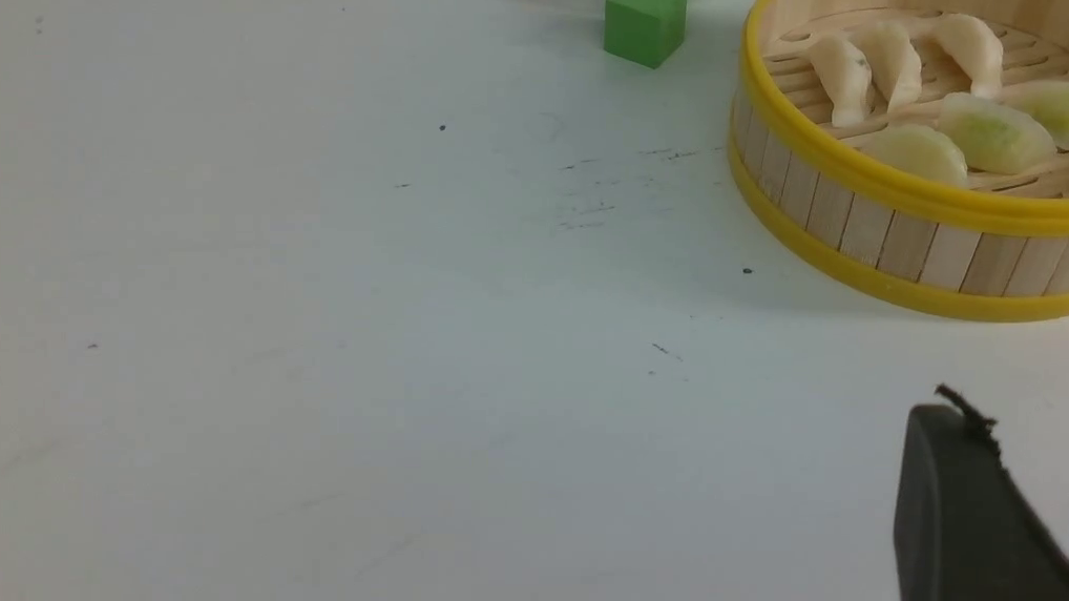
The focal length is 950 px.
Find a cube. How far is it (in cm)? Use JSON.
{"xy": [644, 5], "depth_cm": 52.5}
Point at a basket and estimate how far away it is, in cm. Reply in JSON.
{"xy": [1018, 247], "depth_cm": 38.4}
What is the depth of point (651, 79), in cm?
53.2
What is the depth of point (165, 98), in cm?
48.9
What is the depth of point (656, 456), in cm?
35.4
